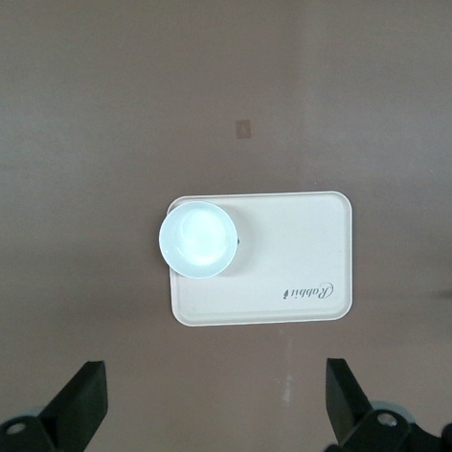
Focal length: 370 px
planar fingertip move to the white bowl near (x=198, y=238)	59mm to the left / 4mm up
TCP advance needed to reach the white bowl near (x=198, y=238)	435mm
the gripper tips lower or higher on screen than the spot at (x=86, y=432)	higher
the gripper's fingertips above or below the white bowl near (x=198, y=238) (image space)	below
